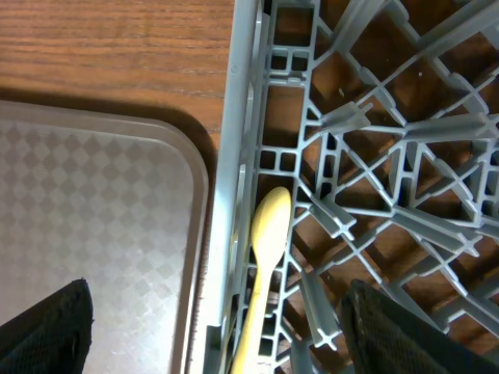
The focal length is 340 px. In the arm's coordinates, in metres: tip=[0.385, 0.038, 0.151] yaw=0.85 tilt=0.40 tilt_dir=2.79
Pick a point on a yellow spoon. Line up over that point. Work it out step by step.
Yellow spoon: pixel (270, 224)
Where the gripper would land: (233, 253)
Error right in the picture ≈ 0.018 m
Error up in the picture ≈ 0.002 m
Picture right, in the arm's axes = (cos(yaw), sin(yaw)) = (cos(0.85), sin(0.85)) = (0.660, 0.751)
Picture up, in the arm's axes = (-sin(yaw), cos(yaw)) = (-0.751, 0.660)
Move = error right × picture right + error up × picture up = 0.018 × (0.660, 0.751) + 0.002 × (-0.751, 0.660) = (0.010, 0.015) m
Goal = tip + move = (0.385, 0.038) + (0.010, 0.015) = (0.395, 0.053) m
Length of the move = √(0.010² + 0.015²) = 0.018 m
Lined up to begin with (within 0.02 m)? 0.018 < 0.02, so yes
